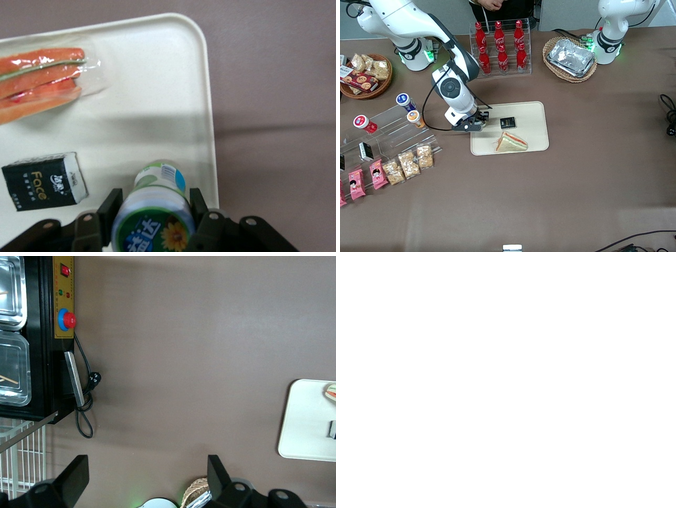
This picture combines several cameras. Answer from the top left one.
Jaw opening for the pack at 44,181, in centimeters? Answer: 5.3 centimeters
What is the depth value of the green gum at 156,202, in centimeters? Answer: 12.2 centimeters
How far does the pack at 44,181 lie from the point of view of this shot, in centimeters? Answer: 20.5 centimeters
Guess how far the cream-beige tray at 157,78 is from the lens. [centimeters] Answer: 20.4 centimeters
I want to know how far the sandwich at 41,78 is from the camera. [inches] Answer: 6.6 inches
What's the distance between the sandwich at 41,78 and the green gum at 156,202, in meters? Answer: 0.138 meters
